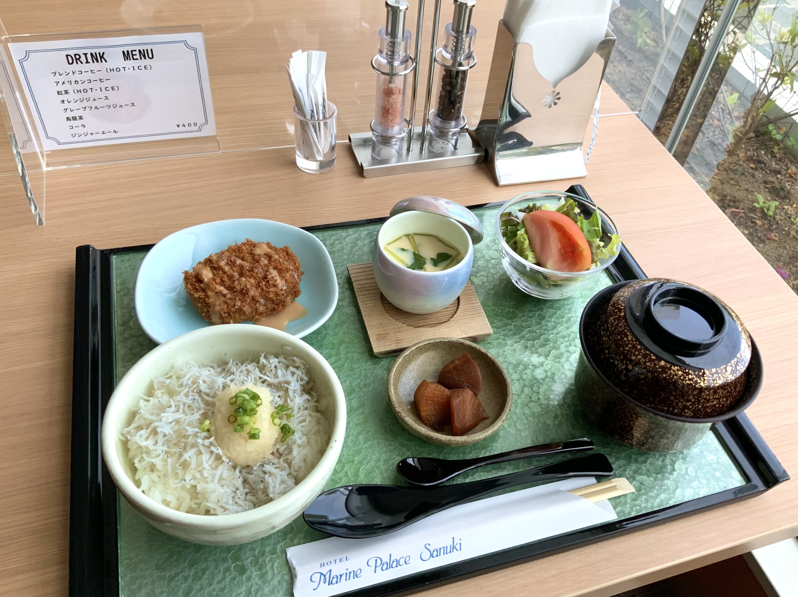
Looking at this photo, what's the depth of the light blue plate at column 215, row 237? Roughly is fine.
634 mm.
Find the distance between the shirasu whitebait rice bowl at column 197, row 452 and the camera. Roughly is fine.
480 mm.
Which of these two is further from the camera: the spot at pixel column 58, row 227, the black lacquer lidded bowl at column 663, row 363?
The spot at pixel column 58, row 227.
